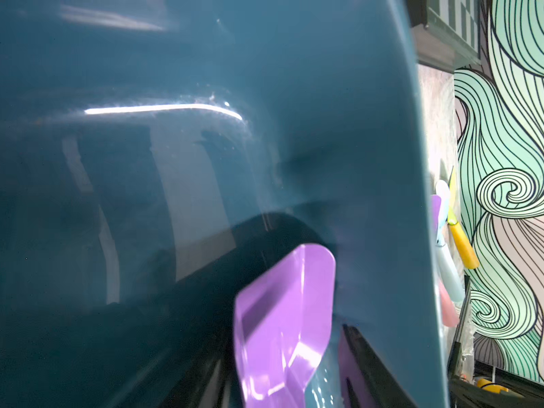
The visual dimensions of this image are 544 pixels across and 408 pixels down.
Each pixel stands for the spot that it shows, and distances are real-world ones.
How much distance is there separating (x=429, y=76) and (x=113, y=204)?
1.351 ft

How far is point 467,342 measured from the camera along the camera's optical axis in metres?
0.544

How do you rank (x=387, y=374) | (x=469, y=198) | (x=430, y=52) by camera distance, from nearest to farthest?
(x=387, y=374) < (x=430, y=52) < (x=469, y=198)

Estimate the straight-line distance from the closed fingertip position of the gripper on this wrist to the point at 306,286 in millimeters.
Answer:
22

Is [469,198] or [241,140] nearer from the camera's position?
[241,140]

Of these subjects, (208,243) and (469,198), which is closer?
(208,243)

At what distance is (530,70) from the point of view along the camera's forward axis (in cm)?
40.6

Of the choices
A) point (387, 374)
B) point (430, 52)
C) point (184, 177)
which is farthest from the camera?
point (430, 52)

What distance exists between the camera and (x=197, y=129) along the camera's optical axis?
0.086 meters

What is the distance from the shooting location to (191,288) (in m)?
0.092

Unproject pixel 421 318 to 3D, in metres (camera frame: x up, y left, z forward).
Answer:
(-0.046, -0.064, 0.094)

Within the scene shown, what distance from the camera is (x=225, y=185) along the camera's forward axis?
0.097 m

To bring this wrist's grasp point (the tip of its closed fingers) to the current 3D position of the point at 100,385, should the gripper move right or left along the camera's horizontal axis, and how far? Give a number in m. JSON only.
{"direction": "left", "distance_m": 0.060}

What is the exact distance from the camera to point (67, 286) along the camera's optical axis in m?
0.069

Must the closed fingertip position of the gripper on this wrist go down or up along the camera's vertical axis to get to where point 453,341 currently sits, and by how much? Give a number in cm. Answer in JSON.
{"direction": "down", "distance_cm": 22.3}

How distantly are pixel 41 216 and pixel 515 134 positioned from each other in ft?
2.302

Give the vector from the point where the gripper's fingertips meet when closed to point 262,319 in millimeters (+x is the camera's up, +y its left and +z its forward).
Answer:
(8, 10, -4)

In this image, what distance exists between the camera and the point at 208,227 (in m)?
0.094

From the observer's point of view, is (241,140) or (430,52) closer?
(241,140)

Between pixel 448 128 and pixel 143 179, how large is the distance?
1.672 feet

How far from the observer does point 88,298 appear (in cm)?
7.2

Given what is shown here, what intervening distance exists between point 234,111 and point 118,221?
0.177ft

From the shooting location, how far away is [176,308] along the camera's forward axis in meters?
0.088

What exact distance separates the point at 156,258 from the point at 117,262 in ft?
0.037

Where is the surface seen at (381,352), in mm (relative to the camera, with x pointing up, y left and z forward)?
(-72, -57, 115)

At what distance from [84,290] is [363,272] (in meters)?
0.104

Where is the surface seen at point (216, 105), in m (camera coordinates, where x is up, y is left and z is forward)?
(0.034, 0.021, 0.087)
